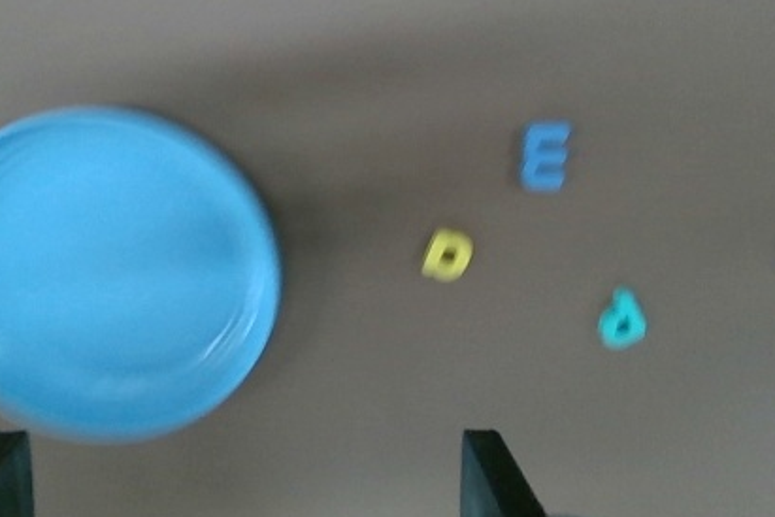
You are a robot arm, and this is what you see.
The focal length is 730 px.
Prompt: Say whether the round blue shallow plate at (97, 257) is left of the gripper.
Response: yes

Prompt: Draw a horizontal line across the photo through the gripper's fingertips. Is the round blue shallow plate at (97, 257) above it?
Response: yes

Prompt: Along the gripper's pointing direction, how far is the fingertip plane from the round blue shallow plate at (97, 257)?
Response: 255 mm

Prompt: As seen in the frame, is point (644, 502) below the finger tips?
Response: yes

